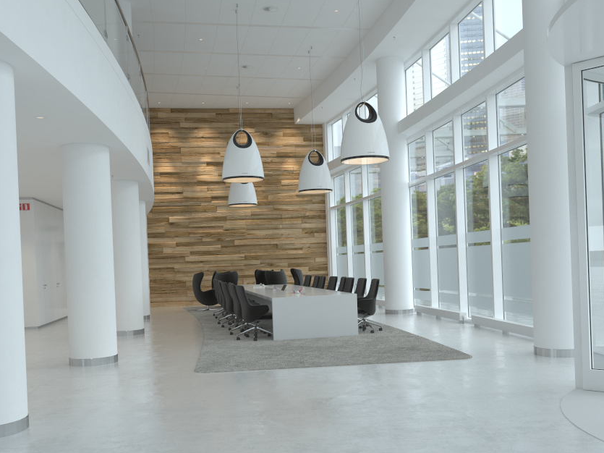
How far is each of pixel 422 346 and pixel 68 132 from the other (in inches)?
224

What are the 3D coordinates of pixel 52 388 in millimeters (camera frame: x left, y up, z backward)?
(2836, -1845, -7202)

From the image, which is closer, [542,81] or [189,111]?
[542,81]

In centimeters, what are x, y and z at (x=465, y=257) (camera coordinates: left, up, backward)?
(-335, -65, -1311)

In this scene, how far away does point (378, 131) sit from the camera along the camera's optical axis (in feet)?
37.0

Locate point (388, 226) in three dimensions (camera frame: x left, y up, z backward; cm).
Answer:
(-208, 0, -1539)

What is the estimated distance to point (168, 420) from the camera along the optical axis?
18.0ft

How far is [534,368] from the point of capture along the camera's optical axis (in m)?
7.30

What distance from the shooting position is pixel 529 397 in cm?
583

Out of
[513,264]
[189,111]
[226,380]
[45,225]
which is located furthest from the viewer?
[189,111]

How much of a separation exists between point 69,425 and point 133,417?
54 centimetres

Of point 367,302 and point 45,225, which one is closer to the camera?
point 367,302

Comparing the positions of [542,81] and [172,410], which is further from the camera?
[542,81]

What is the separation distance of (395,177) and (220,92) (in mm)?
7454

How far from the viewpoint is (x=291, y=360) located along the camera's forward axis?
28.2 feet

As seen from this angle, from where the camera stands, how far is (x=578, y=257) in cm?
616

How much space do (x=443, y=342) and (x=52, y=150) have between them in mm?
6521

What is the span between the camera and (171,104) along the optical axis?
849 inches

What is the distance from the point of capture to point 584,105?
243 inches

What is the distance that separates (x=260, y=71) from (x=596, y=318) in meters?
13.9

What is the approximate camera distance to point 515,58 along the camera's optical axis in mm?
9907

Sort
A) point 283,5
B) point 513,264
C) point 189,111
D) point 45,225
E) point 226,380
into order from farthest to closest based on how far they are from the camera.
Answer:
point 189,111, point 45,225, point 283,5, point 513,264, point 226,380

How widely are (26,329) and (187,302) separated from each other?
724 cm
